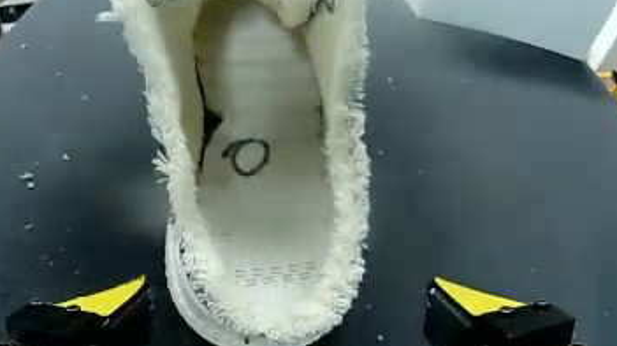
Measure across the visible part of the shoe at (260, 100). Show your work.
Real size ≈ 7.5 cm
Opposite edges: (150, 122), (362, 80)
Size in pixels = √((362 - 150)² + (122 - 80)²) = 216 px
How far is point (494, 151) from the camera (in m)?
0.23
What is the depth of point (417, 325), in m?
0.15
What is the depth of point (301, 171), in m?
0.18
